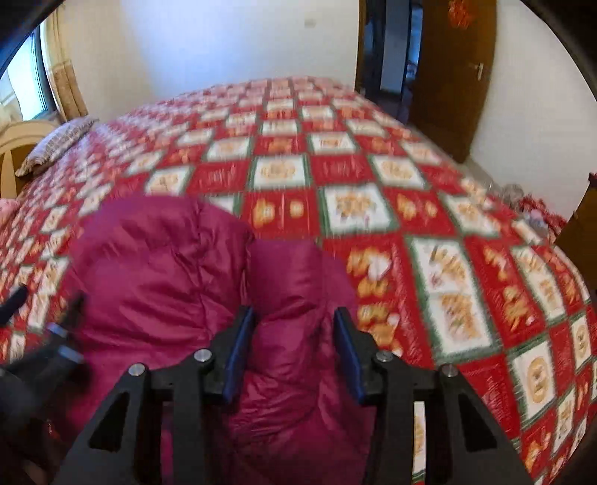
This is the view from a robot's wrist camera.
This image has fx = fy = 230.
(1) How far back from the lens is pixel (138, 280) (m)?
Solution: around 0.099 m
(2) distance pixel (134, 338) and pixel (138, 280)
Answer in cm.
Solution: around 3.1 cm
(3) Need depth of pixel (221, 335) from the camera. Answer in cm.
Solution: around 8.2 cm
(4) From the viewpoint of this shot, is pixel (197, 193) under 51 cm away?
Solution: yep
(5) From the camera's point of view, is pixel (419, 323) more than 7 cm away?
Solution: yep
